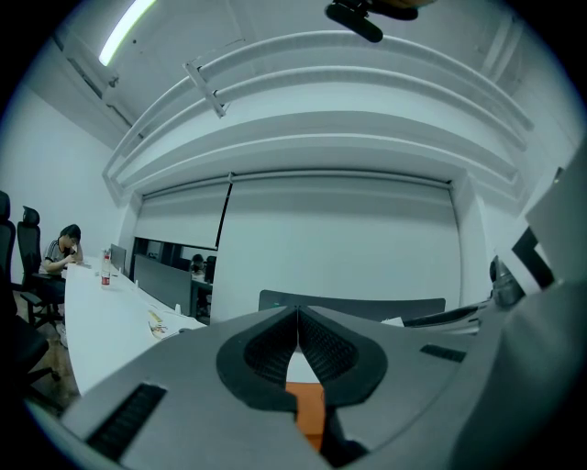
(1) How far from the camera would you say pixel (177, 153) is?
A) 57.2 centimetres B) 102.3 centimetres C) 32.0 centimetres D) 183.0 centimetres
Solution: B) 102.3 centimetres
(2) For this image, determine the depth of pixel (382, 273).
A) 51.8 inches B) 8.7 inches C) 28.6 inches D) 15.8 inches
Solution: C) 28.6 inches
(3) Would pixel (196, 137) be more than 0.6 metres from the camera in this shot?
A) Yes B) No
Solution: A) Yes
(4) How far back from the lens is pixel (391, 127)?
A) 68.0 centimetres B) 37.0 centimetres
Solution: A) 68.0 centimetres
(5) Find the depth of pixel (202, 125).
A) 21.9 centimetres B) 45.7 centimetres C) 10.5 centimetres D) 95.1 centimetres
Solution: D) 95.1 centimetres
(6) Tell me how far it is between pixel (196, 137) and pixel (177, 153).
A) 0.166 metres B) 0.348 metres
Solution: B) 0.348 metres
